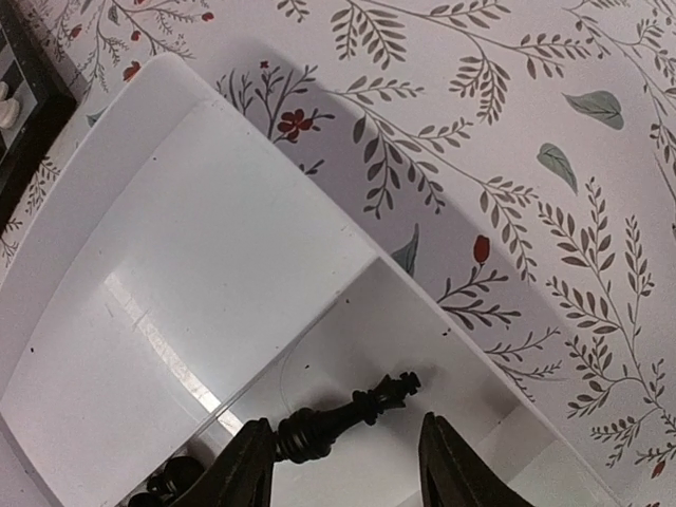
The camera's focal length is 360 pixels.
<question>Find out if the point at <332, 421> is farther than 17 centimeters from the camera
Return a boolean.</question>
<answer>false</answer>
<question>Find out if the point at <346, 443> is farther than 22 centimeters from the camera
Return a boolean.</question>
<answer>false</answer>
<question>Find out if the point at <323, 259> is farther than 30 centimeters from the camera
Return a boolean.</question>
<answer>false</answer>
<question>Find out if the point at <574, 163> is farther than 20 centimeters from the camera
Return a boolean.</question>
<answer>false</answer>
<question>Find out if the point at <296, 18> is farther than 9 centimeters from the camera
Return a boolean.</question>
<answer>true</answer>
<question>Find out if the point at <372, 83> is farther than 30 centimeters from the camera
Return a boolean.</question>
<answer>false</answer>
